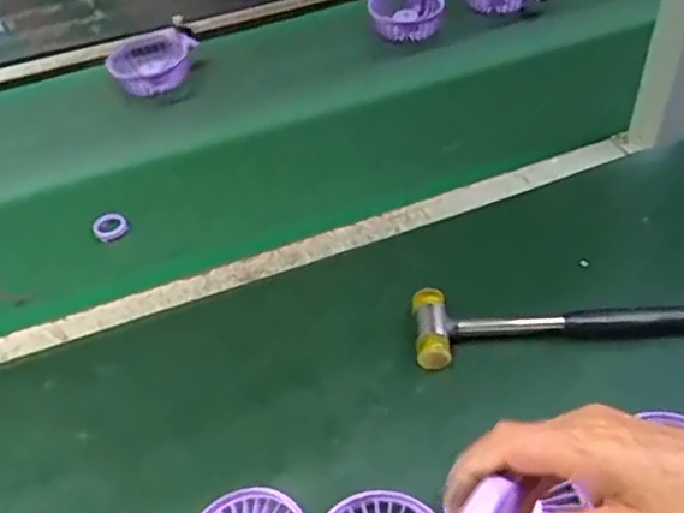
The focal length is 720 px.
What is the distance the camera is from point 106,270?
2.094 feet

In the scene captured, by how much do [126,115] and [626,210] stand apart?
21.02 inches

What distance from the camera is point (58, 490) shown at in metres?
0.487

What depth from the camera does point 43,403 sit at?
0.530m

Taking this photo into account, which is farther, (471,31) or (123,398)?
(471,31)

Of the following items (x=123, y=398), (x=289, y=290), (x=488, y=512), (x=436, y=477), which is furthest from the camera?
(x=289, y=290)

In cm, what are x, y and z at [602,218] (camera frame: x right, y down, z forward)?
(21.4, -3.2, 58.2)

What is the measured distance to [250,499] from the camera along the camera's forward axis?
451 mm

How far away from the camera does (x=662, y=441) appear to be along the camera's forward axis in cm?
31.1

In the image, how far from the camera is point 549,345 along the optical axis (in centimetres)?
52.5

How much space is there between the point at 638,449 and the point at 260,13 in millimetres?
776

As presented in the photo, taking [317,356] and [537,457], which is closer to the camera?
[537,457]

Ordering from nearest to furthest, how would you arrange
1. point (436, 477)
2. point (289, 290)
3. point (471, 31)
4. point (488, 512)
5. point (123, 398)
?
point (488, 512), point (436, 477), point (123, 398), point (289, 290), point (471, 31)

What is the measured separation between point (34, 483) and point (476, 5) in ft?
2.296

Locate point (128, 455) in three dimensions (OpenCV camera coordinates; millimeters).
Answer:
(-147, 137, 500)

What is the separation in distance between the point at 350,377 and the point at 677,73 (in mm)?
381

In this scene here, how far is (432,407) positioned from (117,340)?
245mm

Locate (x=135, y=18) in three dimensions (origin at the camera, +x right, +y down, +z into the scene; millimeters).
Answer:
(-265, -306, 934)

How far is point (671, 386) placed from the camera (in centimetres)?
51.3

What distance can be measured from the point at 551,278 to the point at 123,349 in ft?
1.135

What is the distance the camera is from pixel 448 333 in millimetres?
519

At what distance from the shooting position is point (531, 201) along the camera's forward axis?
59.6cm

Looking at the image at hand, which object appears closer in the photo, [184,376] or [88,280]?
[184,376]
